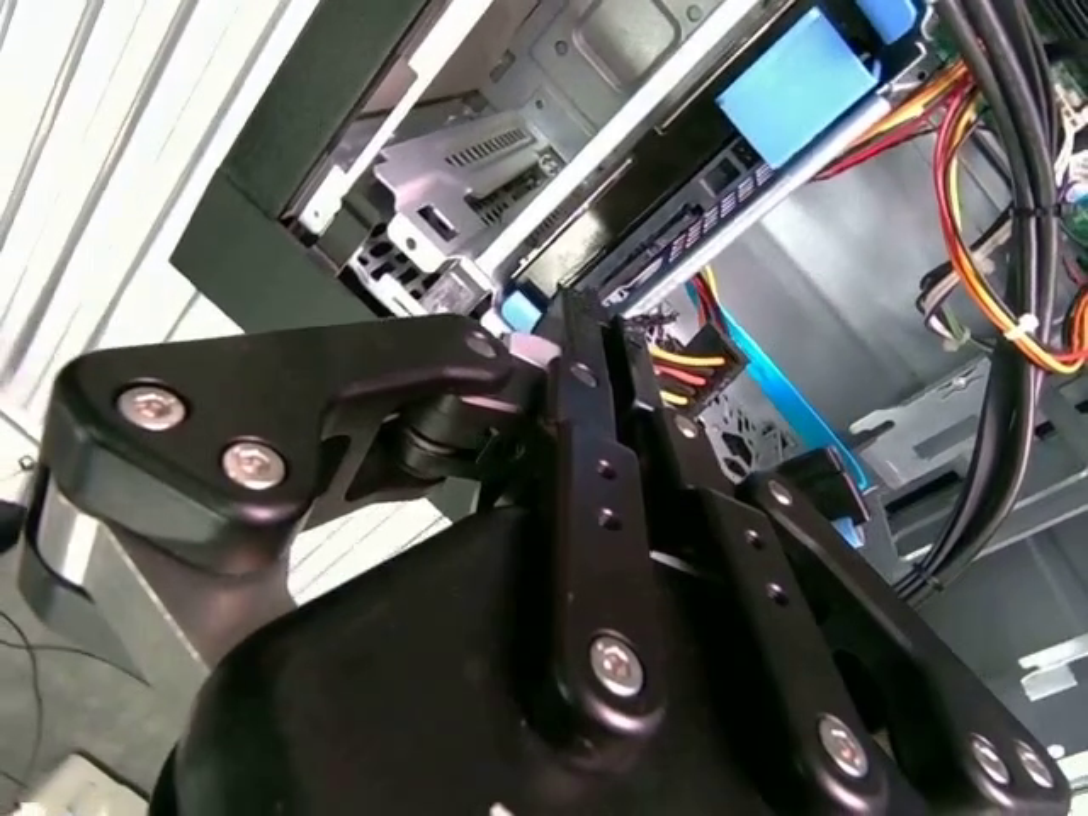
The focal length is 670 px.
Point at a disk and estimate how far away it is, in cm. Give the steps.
Pixel: (799, 94)
Endpoints: (764, 53), (826, 125)
Span in pixels = sqrt((826 - 764)^2 + (125 - 53)^2) = 95 px
Actual span: about 2.1 cm
Depth = focal length * actual span / span in pixels = 670 * 2.1 / 95 = 14.8 cm
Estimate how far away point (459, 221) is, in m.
0.200
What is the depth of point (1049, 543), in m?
0.214
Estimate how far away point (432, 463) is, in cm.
11.0
